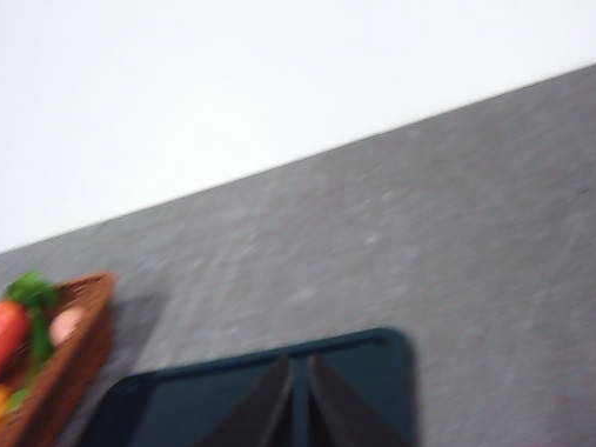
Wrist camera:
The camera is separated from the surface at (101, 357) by 50.0 centimetres.
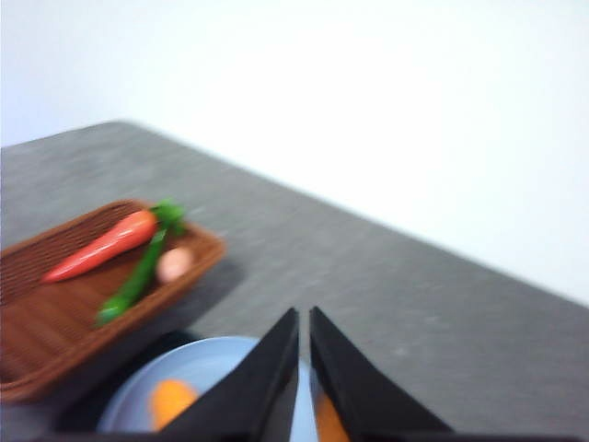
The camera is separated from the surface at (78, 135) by 92.1 centimetres.
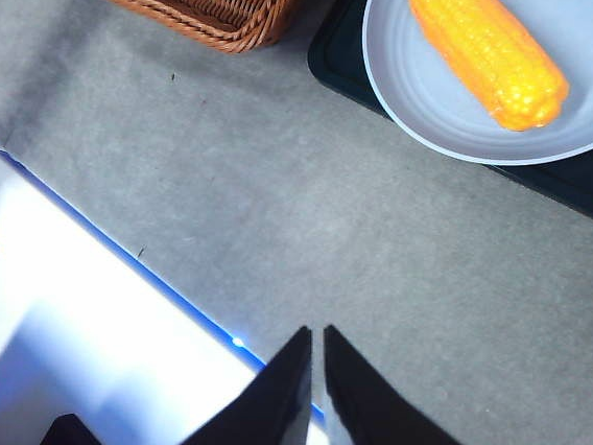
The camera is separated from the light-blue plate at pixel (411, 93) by 32.3 centimetres.
